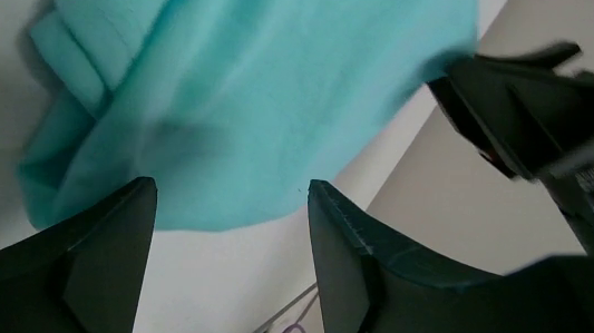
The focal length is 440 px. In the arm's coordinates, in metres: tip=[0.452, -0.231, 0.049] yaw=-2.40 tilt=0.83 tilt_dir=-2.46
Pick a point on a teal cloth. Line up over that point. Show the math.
Teal cloth: at (262, 15)
Going straight down, the gripper lands at: (172, 141)
Error right in the picture ≈ 0.039 m
Error up in the picture ≈ 0.039 m
Picture right, in the arm's axes = (cos(yaw), sin(yaw)) = (cos(-2.40), sin(-2.40)) = (-0.737, -0.675)
Picture up, in the arm's axes = (-sin(yaw), cos(yaw)) = (0.675, -0.737)
Move = error right × picture right + error up × picture up = 0.039 × (-0.737, -0.675) + 0.039 × (0.675, -0.737) = (-0.002, -0.055) m
Target = tip + move = (0.452, -0.231) + (-0.002, -0.055) = (0.450, -0.286) m
Length of the move = √((-0.002)² + (-0.055)²) = 0.055 m
Lined up before the move (within 0.02 m)? 0.055 ≥ 0.02, so no
